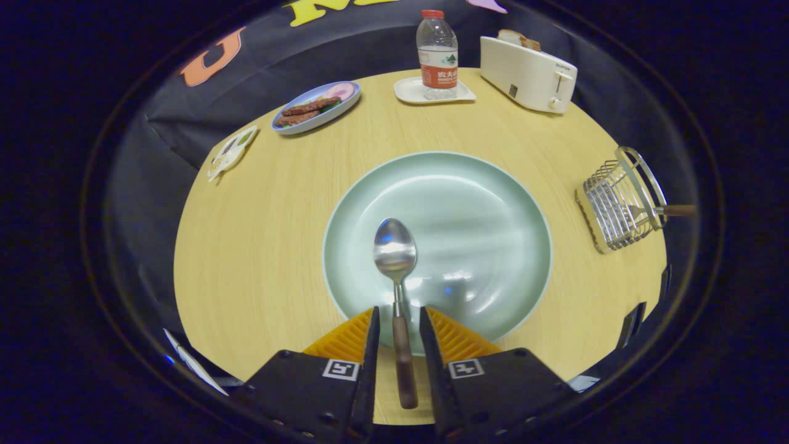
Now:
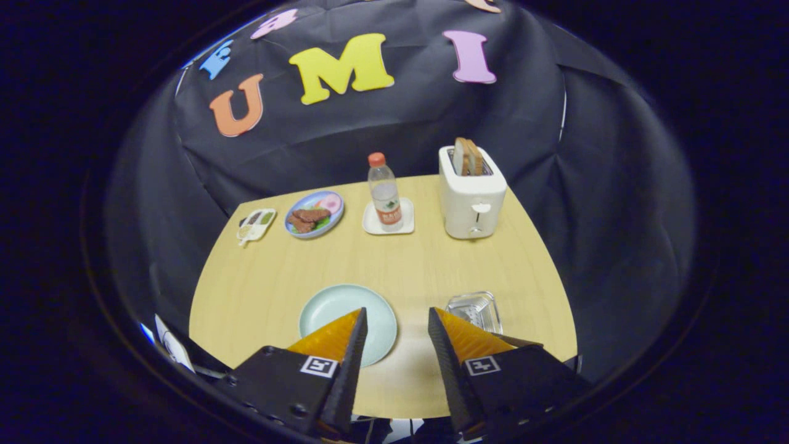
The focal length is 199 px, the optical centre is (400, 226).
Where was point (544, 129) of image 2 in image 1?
out of view
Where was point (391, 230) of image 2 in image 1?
[444, 96]
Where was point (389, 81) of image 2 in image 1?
out of view
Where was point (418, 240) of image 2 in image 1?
[488, 109]
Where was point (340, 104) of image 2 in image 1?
[338, 17]
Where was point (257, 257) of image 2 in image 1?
[234, 186]
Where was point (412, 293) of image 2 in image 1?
[521, 167]
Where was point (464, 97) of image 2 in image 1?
out of view
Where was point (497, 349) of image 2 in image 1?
on the gripper
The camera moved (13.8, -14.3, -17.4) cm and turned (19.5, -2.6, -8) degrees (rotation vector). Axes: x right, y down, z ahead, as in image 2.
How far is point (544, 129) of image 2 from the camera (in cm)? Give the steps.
In image 1: out of view, so can't triangulate
Depth by eye: about 54.2 cm
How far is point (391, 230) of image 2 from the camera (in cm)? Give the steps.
In image 1: (444, 96)
Lens distortion: too large to triangulate
Depth by eye: about 49.6 cm
